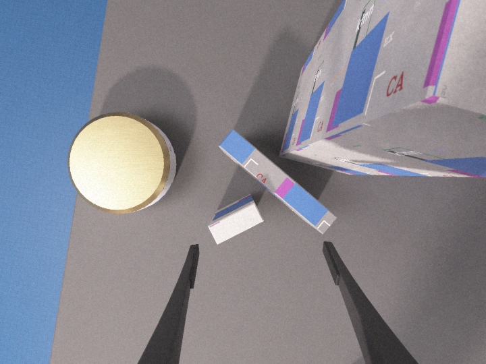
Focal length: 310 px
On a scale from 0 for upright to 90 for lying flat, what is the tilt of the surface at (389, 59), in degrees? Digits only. 0
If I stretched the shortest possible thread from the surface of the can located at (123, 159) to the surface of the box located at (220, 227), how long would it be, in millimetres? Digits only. 48
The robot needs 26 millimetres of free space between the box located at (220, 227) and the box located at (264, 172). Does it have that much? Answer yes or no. No.
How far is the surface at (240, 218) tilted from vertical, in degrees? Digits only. 90
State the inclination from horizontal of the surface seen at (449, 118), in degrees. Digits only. 90
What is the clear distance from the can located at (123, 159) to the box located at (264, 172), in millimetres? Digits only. 44
